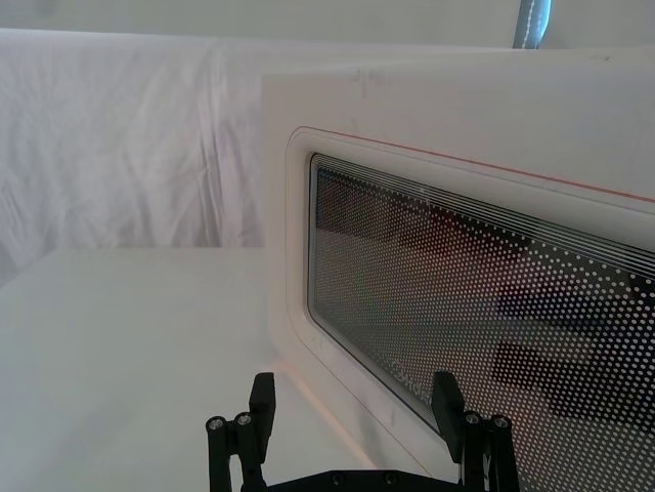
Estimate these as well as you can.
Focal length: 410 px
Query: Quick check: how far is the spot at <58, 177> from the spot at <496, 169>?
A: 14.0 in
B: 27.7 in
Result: B: 27.7 in
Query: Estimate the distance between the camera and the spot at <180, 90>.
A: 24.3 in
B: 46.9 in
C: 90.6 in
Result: A: 24.3 in
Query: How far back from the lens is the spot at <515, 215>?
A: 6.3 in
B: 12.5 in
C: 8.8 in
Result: A: 6.3 in
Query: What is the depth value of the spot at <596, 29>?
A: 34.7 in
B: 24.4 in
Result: A: 34.7 in
